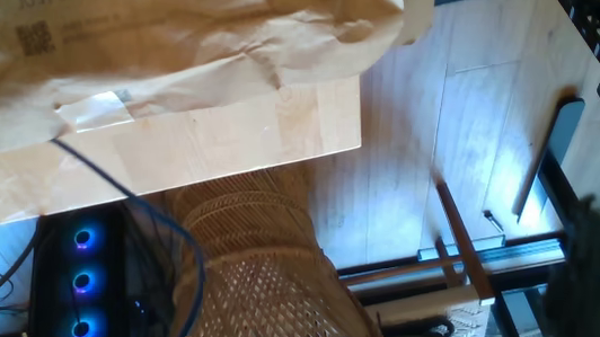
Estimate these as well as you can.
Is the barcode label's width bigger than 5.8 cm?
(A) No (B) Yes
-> (A)
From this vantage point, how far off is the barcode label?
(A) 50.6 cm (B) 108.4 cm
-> (A)
